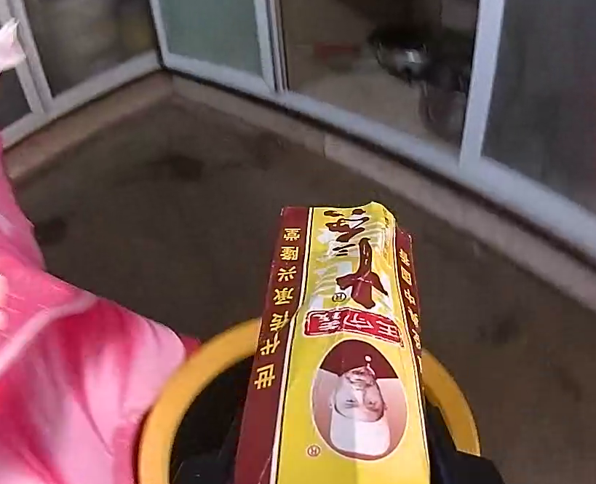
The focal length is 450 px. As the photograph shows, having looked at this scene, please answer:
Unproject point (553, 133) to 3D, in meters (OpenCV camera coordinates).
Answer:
(0.394, -0.184, 0.611)

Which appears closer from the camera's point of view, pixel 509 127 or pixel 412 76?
pixel 509 127

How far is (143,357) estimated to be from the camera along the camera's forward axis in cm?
30.2

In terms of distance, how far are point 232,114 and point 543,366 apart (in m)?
1.104

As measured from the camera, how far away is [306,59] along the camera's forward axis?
107.7 cm

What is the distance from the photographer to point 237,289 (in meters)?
0.818

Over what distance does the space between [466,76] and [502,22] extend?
0.911 feet

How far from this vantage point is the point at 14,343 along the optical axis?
0.184 meters

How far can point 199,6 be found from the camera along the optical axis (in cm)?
113.0

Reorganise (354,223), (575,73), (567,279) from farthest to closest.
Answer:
(567,279) > (575,73) > (354,223)

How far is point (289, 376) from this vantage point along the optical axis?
102 mm

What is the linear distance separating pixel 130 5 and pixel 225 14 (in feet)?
1.664

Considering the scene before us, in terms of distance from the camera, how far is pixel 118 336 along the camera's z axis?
273 millimetres

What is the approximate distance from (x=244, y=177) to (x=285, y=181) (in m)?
0.105

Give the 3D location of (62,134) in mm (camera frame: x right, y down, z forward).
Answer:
(-803, -388, 1350)

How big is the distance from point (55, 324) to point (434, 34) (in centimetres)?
125.4

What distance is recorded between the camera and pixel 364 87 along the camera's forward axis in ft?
3.571

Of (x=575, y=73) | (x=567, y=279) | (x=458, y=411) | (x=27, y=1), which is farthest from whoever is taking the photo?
(x=27, y=1)

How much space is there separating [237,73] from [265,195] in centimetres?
40.7

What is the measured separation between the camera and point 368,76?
3.749 feet

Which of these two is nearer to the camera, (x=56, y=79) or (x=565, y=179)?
(x=565, y=179)

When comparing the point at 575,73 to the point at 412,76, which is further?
the point at 412,76

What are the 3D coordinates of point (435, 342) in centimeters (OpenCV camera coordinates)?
(22.2, 16.0, 68.9)
